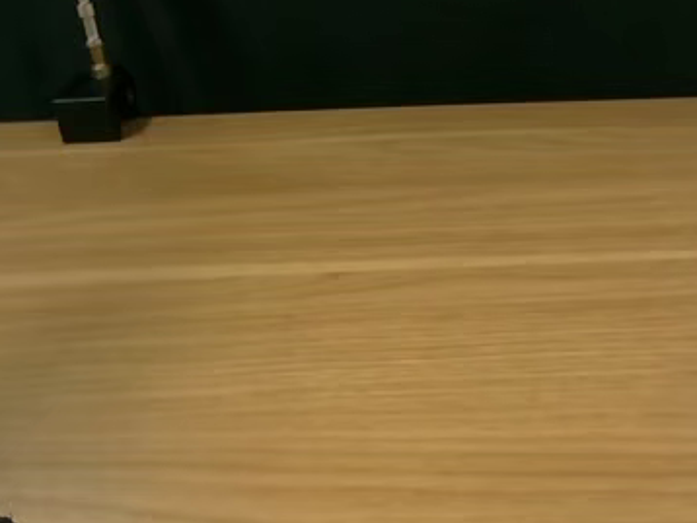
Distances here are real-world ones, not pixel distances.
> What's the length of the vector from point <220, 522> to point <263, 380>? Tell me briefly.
Estimated: 7.9cm.
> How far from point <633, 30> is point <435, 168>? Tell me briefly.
The distance is about 28.6cm.
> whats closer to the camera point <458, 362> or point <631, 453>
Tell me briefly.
Point <631, 453> is closer to the camera.
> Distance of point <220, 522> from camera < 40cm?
yes
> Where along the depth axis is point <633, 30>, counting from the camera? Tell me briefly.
Approximately 67.0cm.
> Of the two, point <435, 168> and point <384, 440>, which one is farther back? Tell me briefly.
Looks like point <435, 168>.
